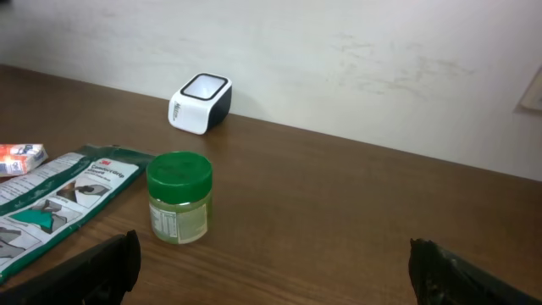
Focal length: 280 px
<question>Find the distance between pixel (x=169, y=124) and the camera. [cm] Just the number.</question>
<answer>55.9</answer>
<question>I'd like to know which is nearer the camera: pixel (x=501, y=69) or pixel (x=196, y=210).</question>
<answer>pixel (x=196, y=210)</answer>
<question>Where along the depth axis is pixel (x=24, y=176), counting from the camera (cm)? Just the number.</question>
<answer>33.5</answer>
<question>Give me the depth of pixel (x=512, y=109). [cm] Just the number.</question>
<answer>50.2</answer>
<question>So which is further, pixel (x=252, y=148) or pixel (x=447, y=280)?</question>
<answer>pixel (x=252, y=148)</answer>
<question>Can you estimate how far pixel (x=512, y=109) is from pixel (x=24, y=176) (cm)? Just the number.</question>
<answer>77.7</answer>
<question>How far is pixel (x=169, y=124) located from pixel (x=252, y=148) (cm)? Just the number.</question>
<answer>18.4</answer>
